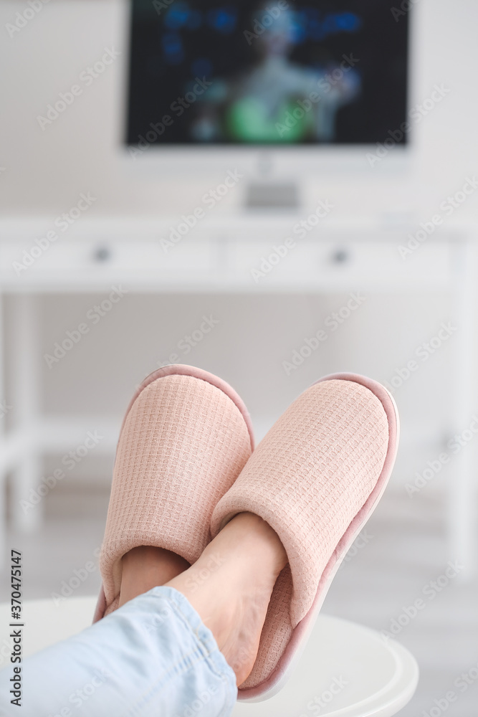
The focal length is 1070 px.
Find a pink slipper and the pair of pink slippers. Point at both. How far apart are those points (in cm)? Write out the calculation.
Pink slipper: pixel (312, 505), depth ≈ 77.3 cm
Pair of pink slippers: pixel (269, 482), depth ≈ 77.5 cm
Offset in the image plane ≈ 3.4 cm
Depth offset = 77.5 − 77.3 = 0.2 cm
Distance = √(offset in the image plane² + depth offset²) = √(3.4² + 0.2²) = 3.4 cm
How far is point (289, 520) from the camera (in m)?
0.755
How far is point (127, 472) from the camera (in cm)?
82.0
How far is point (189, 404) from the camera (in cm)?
84.6
